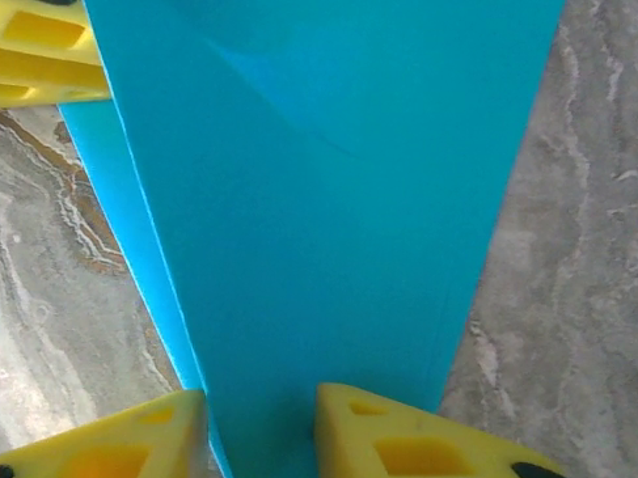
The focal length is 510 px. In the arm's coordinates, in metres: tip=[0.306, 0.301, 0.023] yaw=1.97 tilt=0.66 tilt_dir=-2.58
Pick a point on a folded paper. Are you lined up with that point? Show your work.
Folded paper: pixel (334, 165)
Spot straight below the gripper: (263, 411)
Error right in the image ~ 0.014 m
Error up in the image ~ 0.042 m
Image right, in the arm's axes = (cos(yaw), sin(yaw)) = (cos(1.97), sin(1.97)) = (-0.389, 0.921)
Image up, in the arm's axes = (-sin(yaw), cos(yaw)) = (-0.921, -0.389)
Move = error right * image right + error up * image up = 0.014 * (-0.389, 0.921) + 0.042 * (-0.921, -0.389) = (-0.044, -0.003) m
New position = tip + move = (0.306, 0.301) + (-0.044, -0.003) = (0.262, 0.298) m
Distance to move = sqrt((-0.044)**2 + (-0.003)**2) = 0.044 m
Lined up (within 0.02 m)? 0.044 >= 0.02, so no
